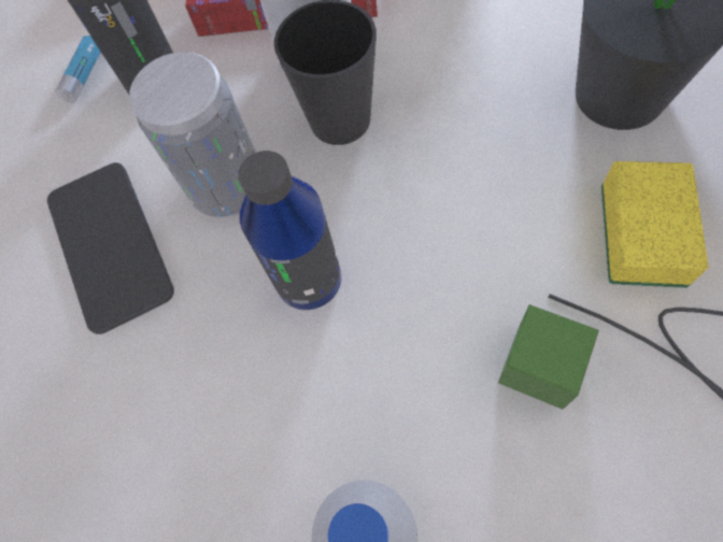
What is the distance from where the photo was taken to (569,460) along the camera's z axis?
0.419 m

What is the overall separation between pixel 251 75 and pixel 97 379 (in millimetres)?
320

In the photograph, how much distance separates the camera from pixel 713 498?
402mm

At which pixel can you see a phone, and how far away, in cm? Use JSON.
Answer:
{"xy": [109, 248], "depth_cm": 51.3}

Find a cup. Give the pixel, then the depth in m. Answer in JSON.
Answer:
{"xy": [328, 51], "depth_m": 0.521}

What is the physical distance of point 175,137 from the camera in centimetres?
42.2

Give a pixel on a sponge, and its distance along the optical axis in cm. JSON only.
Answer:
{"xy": [653, 225], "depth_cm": 44.7}

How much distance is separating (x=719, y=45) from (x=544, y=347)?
253 mm

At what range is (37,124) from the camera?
1.936 feet

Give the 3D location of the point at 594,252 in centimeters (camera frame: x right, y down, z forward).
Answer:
(18.7, -1.5, 48.2)

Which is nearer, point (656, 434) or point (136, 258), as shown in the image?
point (656, 434)

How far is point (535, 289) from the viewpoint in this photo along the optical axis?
0.473m

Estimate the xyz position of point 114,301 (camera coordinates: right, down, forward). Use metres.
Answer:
(-0.205, 0.025, 0.492)

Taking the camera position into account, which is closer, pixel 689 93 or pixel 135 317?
pixel 135 317

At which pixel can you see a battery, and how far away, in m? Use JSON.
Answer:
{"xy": [78, 70], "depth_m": 0.590}

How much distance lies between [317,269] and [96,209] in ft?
0.782

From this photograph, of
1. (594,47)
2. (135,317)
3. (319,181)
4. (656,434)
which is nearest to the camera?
(656,434)

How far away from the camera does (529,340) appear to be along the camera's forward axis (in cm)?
40.7

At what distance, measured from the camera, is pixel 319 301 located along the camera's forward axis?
0.472 meters

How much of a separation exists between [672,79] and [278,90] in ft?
1.120

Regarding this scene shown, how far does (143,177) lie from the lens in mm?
551
